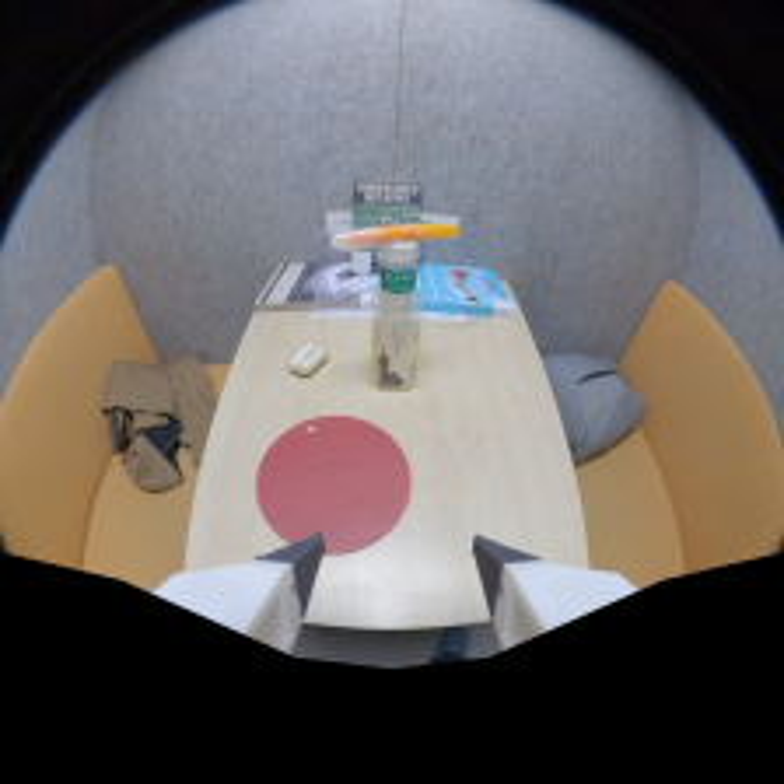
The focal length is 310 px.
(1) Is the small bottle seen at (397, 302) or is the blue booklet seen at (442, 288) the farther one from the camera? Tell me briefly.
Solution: The blue booklet, I'd say.
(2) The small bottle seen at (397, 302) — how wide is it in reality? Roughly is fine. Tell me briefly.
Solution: About 2 in.
